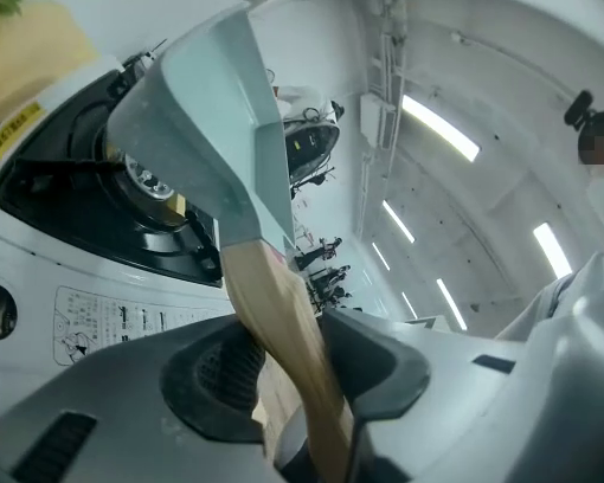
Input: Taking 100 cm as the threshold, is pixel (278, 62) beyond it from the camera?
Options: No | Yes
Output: Yes
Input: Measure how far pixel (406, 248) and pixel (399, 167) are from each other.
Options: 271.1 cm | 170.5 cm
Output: 271.1 cm
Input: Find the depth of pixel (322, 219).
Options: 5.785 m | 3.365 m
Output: 5.785 m
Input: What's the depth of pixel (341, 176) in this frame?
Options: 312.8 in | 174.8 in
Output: 174.8 in
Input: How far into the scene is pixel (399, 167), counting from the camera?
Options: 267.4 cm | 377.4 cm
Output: 377.4 cm
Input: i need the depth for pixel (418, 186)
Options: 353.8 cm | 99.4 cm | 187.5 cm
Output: 353.8 cm
